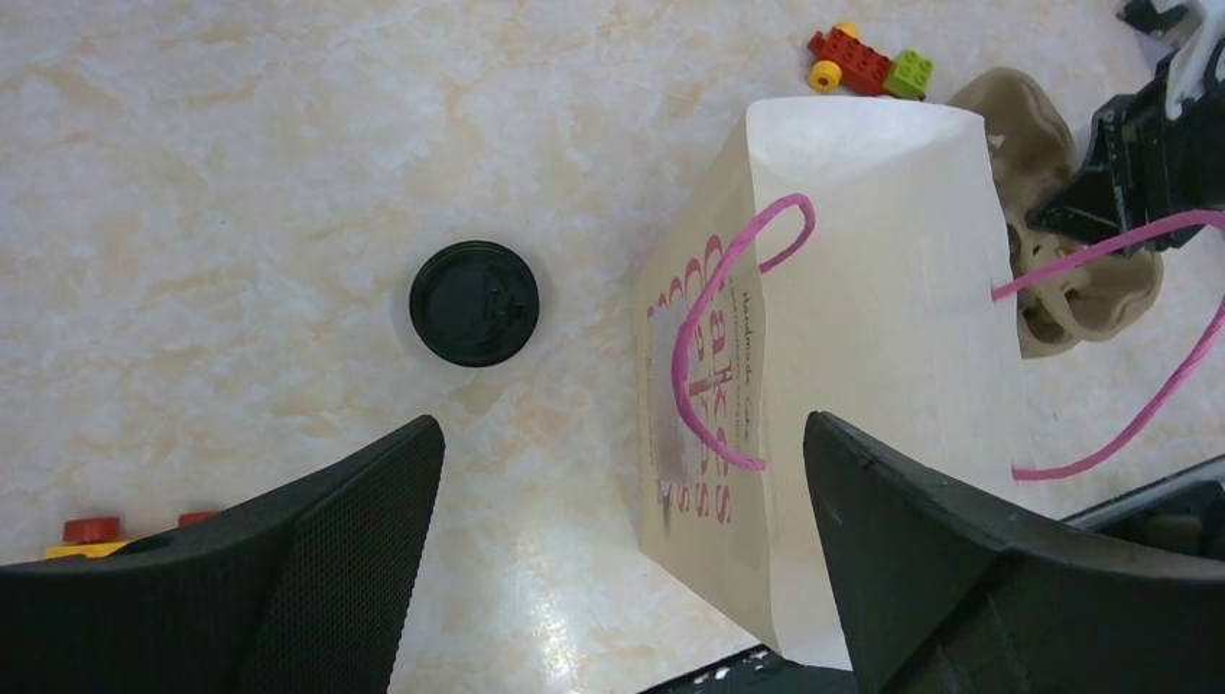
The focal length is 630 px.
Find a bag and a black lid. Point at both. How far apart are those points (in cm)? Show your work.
Bag: at (866, 333), depth ≈ 25.5 cm
Black lid: at (474, 297), depth ≈ 46.5 cm
Offset in the image plane ≈ 21.2 cm
Depth offset = 46.5 − 25.5 = 21.0 cm
Total distance = √(offset in the image plane² + depth offset²) = √(21.2² + 21.0²) = 29.8 cm
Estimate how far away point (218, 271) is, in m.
0.453
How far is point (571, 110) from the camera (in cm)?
53.2
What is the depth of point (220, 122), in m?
0.472
